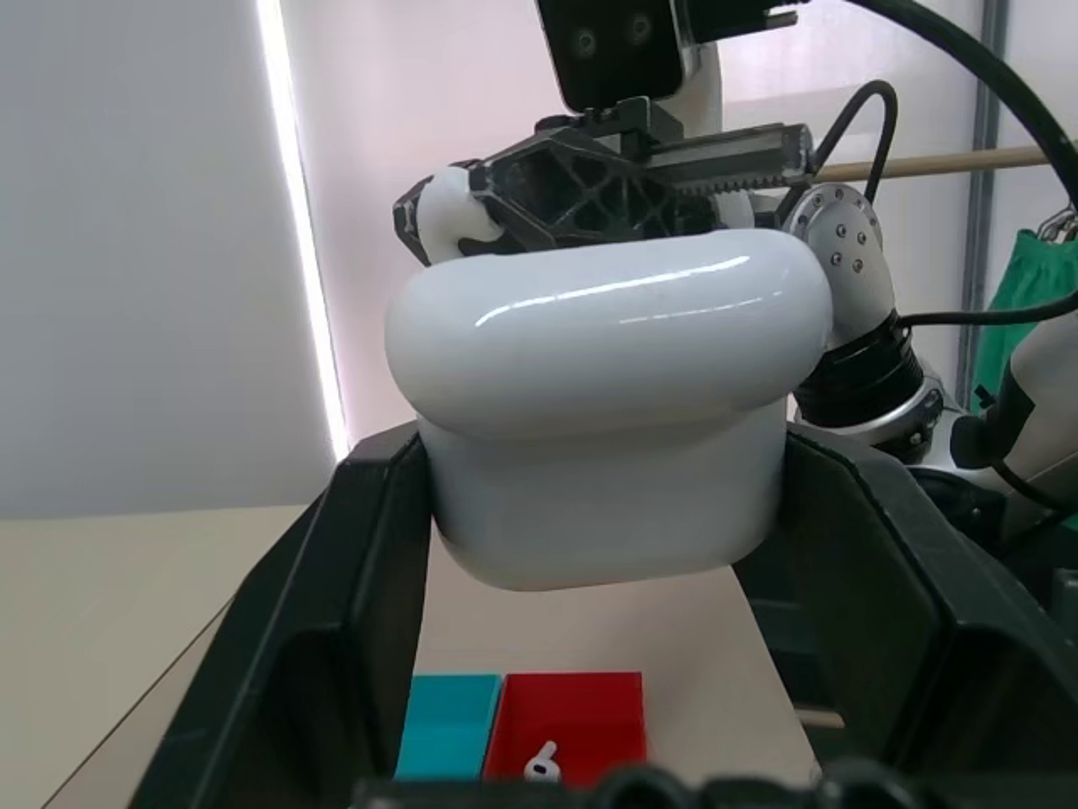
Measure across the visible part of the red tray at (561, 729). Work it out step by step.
True span ≈ 7.5 cm
Edge pixels: (494, 729), (644, 729)
Apparent span = 644 - 494 = 150 px
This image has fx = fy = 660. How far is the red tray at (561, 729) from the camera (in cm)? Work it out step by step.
Depth = focal length · true span / apparent span = 660 · 7.5 / 150 = 33.0 cm
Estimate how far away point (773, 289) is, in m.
0.075
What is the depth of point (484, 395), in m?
0.075
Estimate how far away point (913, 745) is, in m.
0.064
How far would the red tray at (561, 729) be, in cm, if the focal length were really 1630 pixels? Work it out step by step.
Depth = focal length · true span / apparent span = 1630 · 7.5 / 150 = 81.5 cm
